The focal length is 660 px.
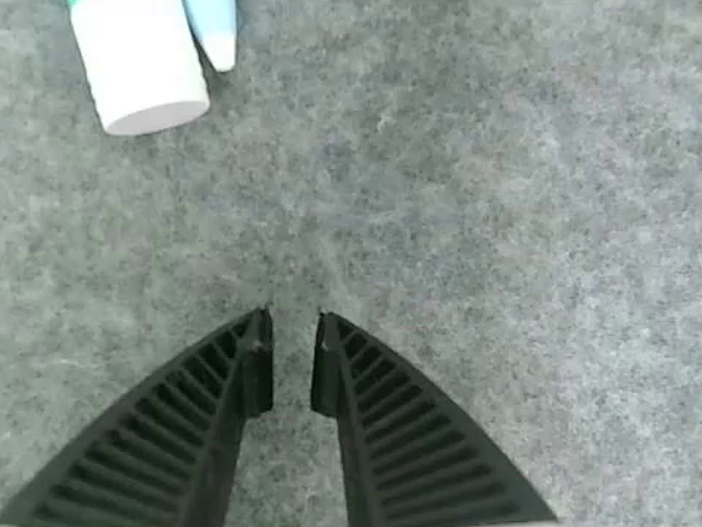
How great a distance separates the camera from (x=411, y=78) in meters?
0.140

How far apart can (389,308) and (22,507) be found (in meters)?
0.079

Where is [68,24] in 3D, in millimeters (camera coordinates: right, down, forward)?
(-55, -47, 127)

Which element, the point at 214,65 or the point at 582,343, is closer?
the point at 214,65

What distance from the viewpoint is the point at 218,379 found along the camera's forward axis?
4.22 inches

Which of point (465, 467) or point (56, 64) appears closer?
point (465, 467)

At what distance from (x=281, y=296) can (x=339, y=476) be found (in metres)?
0.038

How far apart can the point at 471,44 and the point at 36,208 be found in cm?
9.6

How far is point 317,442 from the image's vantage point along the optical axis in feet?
0.447

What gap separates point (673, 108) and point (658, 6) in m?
0.024

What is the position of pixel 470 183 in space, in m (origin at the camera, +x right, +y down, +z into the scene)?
(0.026, -0.017, 0.143)

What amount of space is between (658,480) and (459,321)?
2.29 inches

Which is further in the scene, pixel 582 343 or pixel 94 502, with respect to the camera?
pixel 582 343

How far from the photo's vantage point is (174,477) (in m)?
0.086

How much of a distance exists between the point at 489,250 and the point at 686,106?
58 mm

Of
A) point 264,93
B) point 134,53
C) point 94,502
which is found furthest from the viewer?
point 264,93

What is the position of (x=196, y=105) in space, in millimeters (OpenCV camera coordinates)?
(-29, -29, 120)

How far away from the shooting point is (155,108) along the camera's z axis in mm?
115

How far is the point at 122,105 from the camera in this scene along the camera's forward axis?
11.4cm

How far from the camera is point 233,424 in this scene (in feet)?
0.350

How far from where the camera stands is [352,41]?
138 mm

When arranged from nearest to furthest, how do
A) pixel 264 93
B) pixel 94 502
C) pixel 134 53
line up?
pixel 94 502 < pixel 134 53 < pixel 264 93

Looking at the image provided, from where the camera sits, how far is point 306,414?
13.6 centimetres
